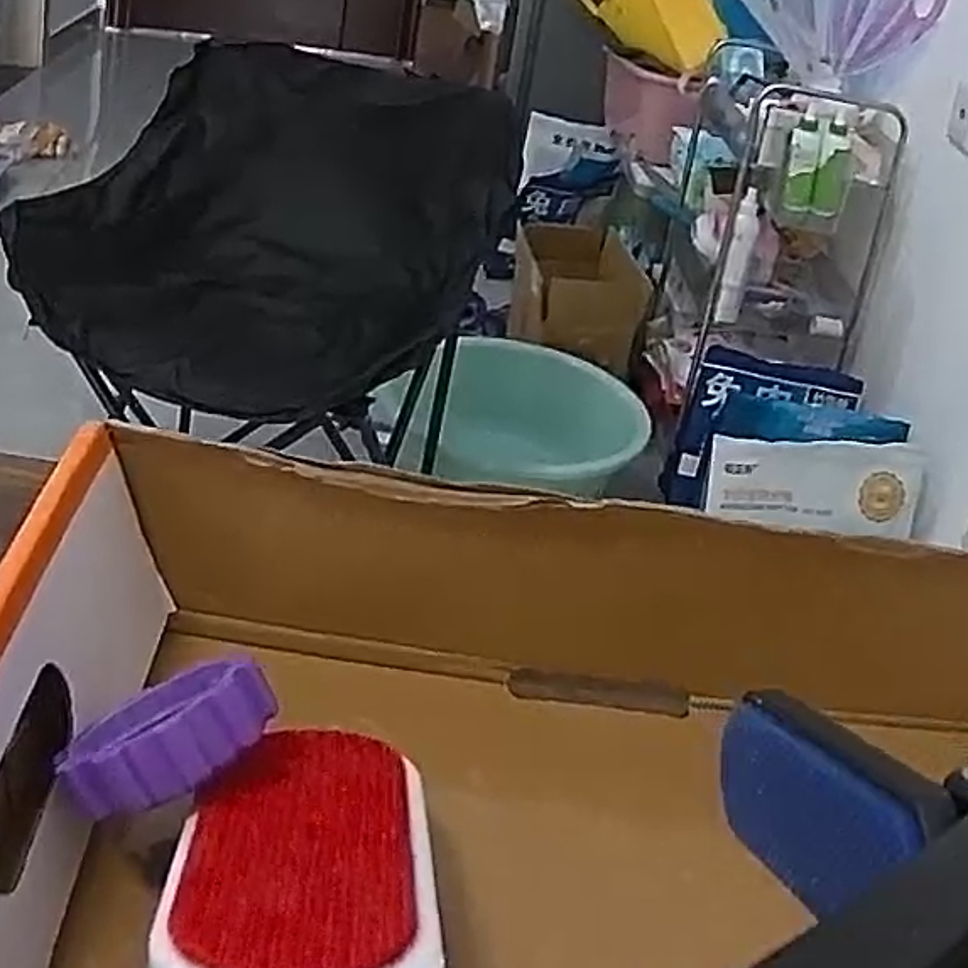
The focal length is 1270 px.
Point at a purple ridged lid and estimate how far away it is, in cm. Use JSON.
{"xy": [171, 737], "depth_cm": 26.7}
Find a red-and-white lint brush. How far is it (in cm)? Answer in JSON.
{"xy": [306, 889], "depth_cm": 23.2}
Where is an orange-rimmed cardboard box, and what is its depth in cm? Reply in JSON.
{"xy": [602, 551], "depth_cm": 36.0}
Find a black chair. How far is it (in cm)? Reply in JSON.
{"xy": [264, 230], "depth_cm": 160.3}
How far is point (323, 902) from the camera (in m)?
0.227
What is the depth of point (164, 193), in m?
1.585
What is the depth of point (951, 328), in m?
1.548
